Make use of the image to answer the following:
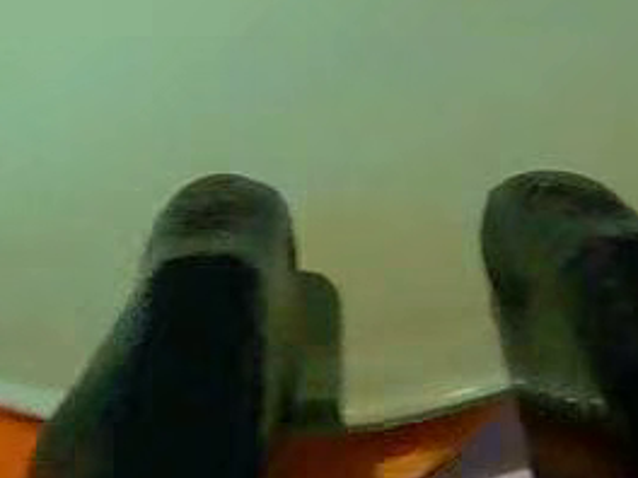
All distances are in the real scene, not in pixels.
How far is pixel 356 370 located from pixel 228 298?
0.127 ft

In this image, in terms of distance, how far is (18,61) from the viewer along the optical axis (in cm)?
15.9

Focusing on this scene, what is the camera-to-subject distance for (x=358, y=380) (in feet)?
0.36

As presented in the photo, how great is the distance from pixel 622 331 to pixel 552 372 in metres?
0.01

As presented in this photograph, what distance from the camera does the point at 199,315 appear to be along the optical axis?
73 millimetres

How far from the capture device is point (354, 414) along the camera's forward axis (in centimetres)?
10.8

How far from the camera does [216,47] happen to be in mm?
159

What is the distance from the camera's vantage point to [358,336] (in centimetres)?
11.4

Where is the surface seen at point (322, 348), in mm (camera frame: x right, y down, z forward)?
(0, 12, 112)

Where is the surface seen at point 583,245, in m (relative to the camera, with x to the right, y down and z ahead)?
(0.022, 0.000, 0.081)

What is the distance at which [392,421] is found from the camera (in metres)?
0.11

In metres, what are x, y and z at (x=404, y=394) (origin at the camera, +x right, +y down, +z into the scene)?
(0.009, 0.017, 0.110)

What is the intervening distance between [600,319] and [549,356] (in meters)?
0.01

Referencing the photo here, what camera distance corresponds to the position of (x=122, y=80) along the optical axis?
15.4 centimetres

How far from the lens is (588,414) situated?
0.07 metres
